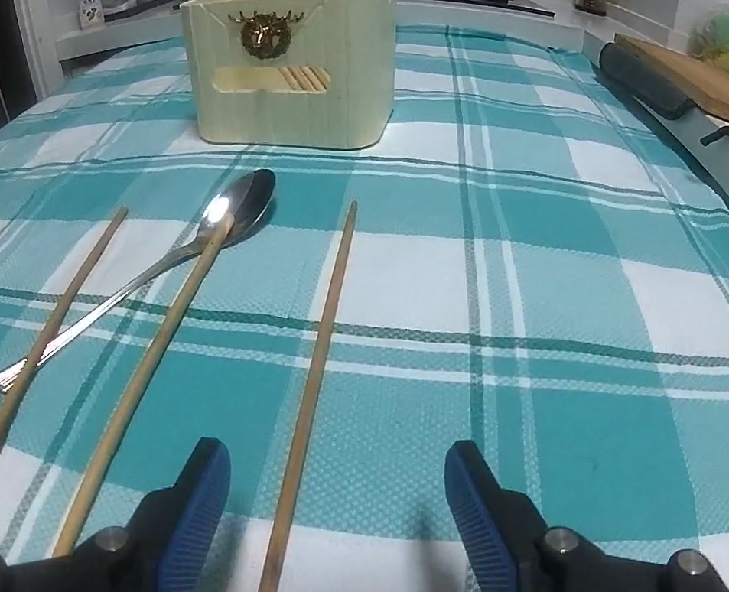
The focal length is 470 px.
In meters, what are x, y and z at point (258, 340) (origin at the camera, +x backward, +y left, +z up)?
(-0.206, 0.047, -0.020)

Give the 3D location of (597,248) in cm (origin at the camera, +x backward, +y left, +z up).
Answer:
(-26.4, -14.4, 3.0)

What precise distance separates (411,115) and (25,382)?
1.210 feet

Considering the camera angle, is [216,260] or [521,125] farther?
[521,125]

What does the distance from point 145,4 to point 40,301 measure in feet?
3.239

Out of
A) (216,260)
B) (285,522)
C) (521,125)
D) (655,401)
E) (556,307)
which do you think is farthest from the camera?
(521,125)

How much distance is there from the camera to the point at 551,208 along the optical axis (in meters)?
0.296

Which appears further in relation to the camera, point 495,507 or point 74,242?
point 74,242

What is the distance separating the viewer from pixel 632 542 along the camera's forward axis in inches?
5.30

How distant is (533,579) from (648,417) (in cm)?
14.6

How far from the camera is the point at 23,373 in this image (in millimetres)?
180

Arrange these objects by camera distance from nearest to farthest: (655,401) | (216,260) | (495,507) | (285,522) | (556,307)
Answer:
(495,507) → (285,522) → (655,401) → (556,307) → (216,260)

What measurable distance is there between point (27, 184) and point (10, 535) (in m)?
0.332

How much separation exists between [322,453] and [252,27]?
0.289 m

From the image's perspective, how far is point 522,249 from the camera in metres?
0.261

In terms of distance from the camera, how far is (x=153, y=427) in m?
0.170

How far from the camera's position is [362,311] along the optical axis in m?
0.222

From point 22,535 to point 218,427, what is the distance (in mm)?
94

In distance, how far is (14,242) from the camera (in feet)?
0.883

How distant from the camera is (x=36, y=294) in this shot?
0.752 ft

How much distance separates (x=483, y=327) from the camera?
0.216 m

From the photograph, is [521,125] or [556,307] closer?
[556,307]

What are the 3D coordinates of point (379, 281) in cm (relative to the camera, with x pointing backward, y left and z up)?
(-23.8, -0.7, 0.7)
